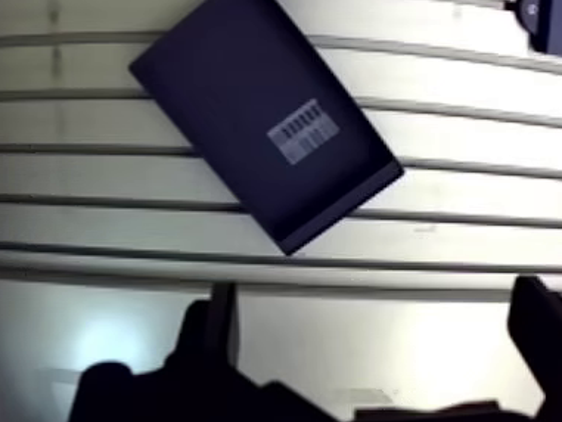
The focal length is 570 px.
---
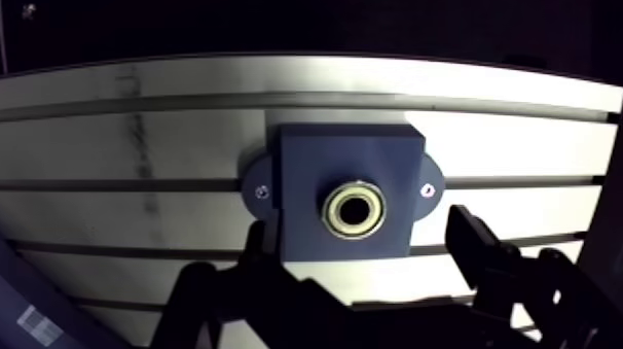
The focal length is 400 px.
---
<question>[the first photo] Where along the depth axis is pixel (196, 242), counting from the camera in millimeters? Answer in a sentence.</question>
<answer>The estimated depth of pixel (196, 242) from the camera is 517 mm.</answer>
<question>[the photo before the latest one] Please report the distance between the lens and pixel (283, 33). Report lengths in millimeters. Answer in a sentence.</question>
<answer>The photo places pixel (283, 33) at a depth of 450 mm.</answer>
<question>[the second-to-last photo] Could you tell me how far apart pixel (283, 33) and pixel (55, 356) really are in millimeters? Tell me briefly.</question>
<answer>Straight-line distance, pixel (283, 33) to pixel (55, 356): 394 mm.</answer>
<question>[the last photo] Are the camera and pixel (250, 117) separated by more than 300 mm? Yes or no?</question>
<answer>No</answer>
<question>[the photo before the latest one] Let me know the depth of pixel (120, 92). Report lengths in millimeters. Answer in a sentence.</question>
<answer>As far as I can tell, pixel (120, 92) is 475 mm from the camera.</answer>
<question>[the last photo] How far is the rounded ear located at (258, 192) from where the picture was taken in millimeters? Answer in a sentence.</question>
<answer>The estimated depth of the rounded ear located at (258, 192) from the camera is 219 mm.</answer>
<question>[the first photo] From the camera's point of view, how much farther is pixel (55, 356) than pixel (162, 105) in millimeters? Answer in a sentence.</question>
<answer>Subtracting the depth of pixel (162, 105) from that of pixel (55, 356) gives 99 mm.</answer>
